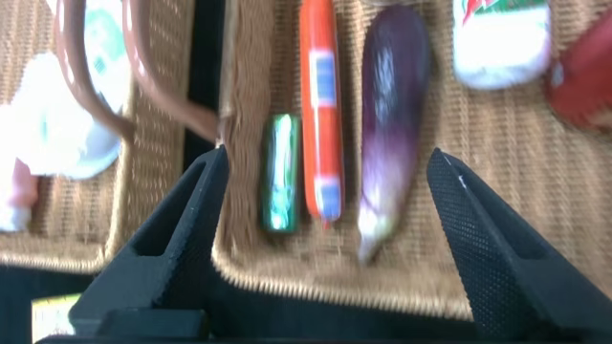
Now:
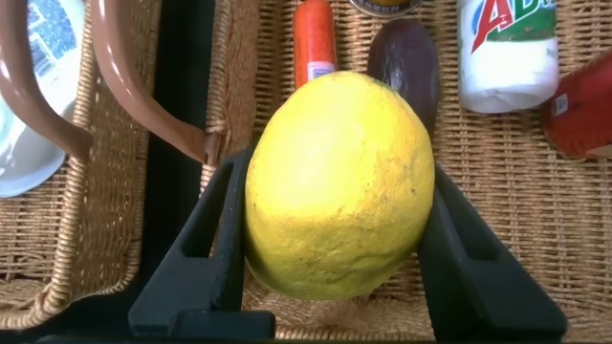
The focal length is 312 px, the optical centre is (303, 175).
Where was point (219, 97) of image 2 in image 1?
[228, 89]
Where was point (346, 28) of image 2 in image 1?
[351, 19]
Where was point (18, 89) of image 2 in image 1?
[80, 87]
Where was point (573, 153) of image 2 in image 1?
[581, 126]
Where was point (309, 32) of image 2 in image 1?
[312, 27]
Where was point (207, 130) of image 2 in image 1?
[220, 116]
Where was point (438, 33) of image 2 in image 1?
[440, 16]
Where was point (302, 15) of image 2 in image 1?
[306, 12]
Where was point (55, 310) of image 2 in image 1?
[113, 258]
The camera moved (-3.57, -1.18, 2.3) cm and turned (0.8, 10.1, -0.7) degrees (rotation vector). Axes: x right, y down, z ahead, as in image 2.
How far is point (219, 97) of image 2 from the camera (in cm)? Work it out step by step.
Match in image 1: (228, 89)
Lens distortion: small
With the camera's turn undone = (228, 89) rotated by (-0.8, -10.1, 0.7) degrees = (168, 87)
Disparity in x = 168 - 219 = -51 px
Pixels from centre = 168 - 303 = -135 px
Depth = (focal length * move right - pixels from centre * move ahead) / disparity = (312 * (-3.57) - (-135) * 2.3) / (-51) = (-1113.84 - (-310.5)) / (-51) = -803.34 / (-51) = 15.8 cm
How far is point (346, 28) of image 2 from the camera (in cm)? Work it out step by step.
Match in image 1: (351, 19)
Lens distortion: small
With the camera's turn undone = (351, 19) rotated by (-0.8, -10.1, 0.7) degrees = (297, 26)
Disparity in x = 297 - 346 = -49 px
Pixels from centre = 297 - 303 = -6 px
Depth = (focal length * move right - pixels from centre * move ahead) / disparity = (312 * (-3.57) - (-6) * 2.3) / (-49) = (-1113.84 - (-13.8)) / (-49) = -1100.04 / (-49) = 22.4 cm
